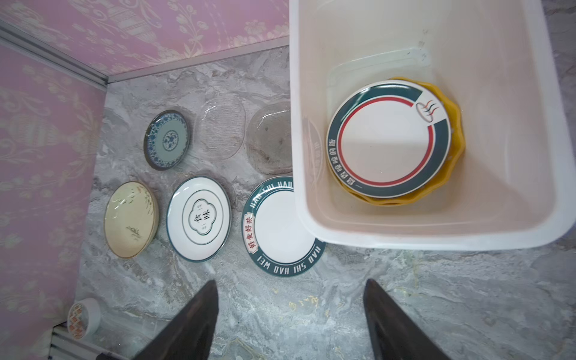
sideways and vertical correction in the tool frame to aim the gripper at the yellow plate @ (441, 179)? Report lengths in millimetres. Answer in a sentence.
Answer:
The gripper should go 219 mm to the right and 46 mm down.
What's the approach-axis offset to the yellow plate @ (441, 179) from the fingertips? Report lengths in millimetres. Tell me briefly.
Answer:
Around 199 mm forward.
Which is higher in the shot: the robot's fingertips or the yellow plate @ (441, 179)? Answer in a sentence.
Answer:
In the shot, the yellow plate @ (441, 179) appears higher than the robot's fingertips.
